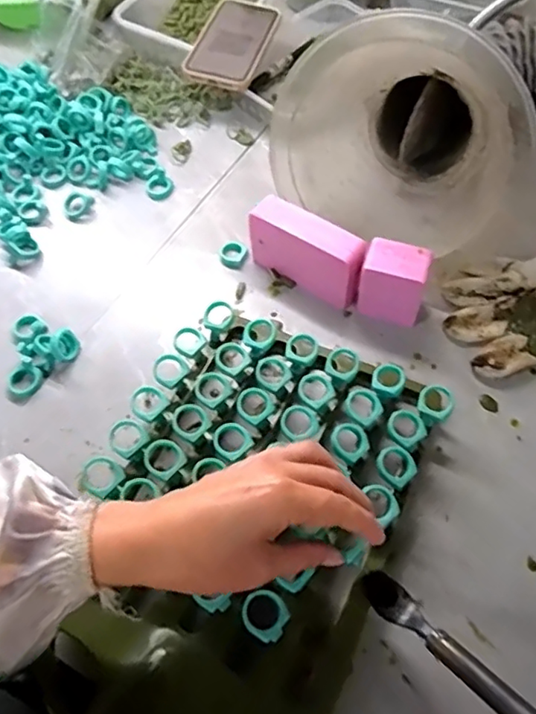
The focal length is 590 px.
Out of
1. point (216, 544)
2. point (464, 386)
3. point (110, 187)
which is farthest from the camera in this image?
point (110, 187)

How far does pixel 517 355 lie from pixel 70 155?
51.1 centimetres

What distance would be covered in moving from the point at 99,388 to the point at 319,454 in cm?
23.3

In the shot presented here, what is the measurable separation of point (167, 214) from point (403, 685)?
47.9 centimetres

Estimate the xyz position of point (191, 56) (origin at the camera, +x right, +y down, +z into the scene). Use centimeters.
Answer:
(-8.6, -34.2, 66.2)

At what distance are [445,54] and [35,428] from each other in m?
0.469

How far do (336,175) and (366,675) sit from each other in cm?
43.5

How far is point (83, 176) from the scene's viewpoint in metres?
0.657

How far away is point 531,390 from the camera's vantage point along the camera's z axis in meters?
0.500

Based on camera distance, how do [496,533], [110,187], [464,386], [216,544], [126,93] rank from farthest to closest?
[126,93], [110,187], [464,386], [496,533], [216,544]

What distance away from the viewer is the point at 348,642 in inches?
14.95

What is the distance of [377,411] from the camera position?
462mm

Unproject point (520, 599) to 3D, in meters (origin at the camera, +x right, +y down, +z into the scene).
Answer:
(0.179, 0.171, 0.416)

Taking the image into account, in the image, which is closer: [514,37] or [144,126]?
[514,37]

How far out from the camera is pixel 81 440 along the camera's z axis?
0.492 meters

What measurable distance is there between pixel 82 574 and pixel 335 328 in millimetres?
318

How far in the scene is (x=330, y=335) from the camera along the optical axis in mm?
538

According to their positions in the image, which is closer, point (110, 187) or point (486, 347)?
point (486, 347)

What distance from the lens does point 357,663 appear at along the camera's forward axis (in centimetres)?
39.8

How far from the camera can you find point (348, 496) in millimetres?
353

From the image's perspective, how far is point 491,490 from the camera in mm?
458

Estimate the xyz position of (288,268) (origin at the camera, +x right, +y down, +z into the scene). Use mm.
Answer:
(20, -85, 560)

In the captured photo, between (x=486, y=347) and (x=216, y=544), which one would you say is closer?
(x=216, y=544)
